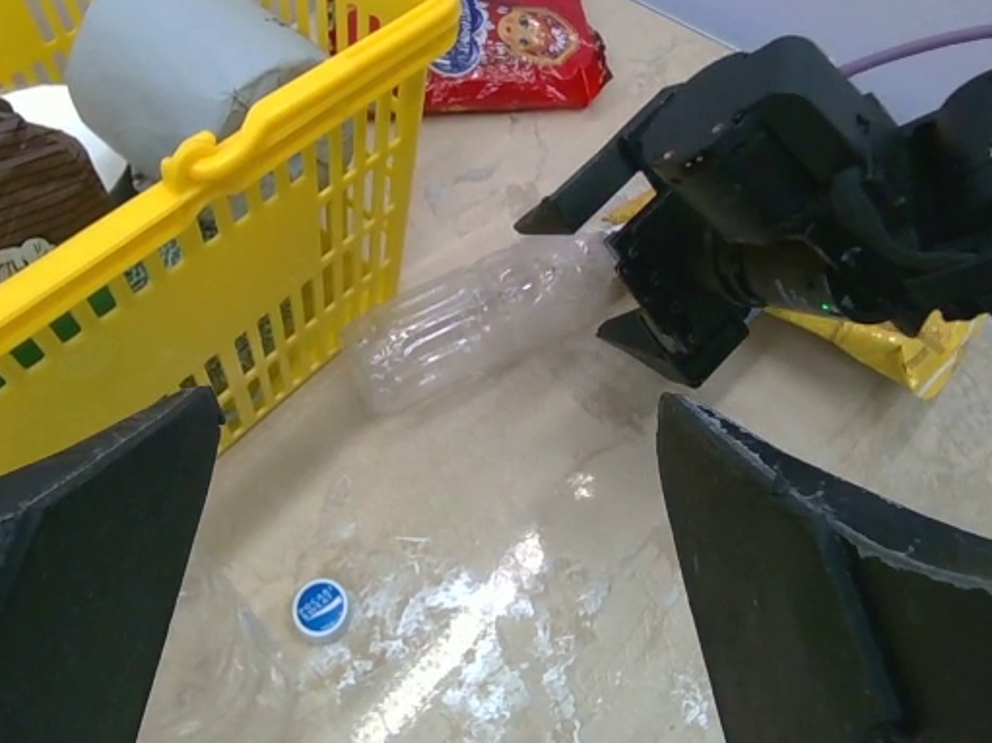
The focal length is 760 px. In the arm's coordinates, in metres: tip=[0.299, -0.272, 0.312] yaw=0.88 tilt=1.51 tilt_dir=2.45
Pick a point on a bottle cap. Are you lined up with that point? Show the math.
Bottle cap: at (319, 608)
Spot straight below the gripper: (457, 695)
Error right in the picture ≈ -0.072 m
Error up in the picture ≈ 0.038 m
Picture right, in the arm's axes = (cos(yaw), sin(yaw)) = (cos(0.88), sin(0.88)) = (0.637, 0.771)
Picture up, in the arm's axes = (-sin(yaw), cos(yaw)) = (-0.771, 0.637)
Move = error right × picture right + error up × picture up = -0.072 × (0.637, 0.771) + 0.038 × (-0.771, 0.637) = (-0.075, -0.031) m
Goal = tip + move = (0.299, -0.272) + (-0.075, -0.031) = (0.224, -0.303) m
Length of the move = √((-0.075)² + (-0.031)²) = 0.081 m
Lined up (within 0.02 m)? 0.081 ≥ 0.02, so no
